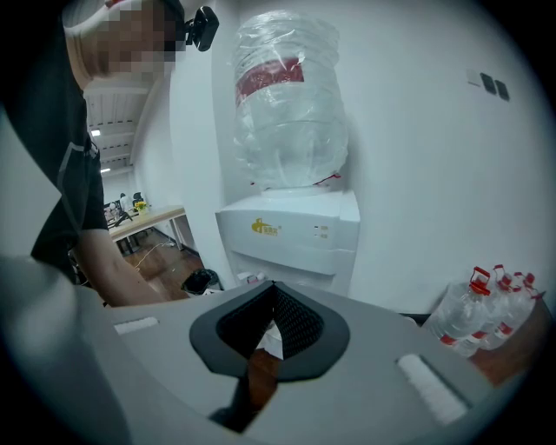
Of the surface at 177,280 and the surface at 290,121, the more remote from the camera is the surface at 177,280.
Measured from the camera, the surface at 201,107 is 45.7cm away.
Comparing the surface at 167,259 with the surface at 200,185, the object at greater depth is the surface at 167,259.
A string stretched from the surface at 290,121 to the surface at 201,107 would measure 59.7cm.
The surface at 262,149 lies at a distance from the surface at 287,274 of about 25.3cm.
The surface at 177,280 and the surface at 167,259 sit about 67.7cm from each other.
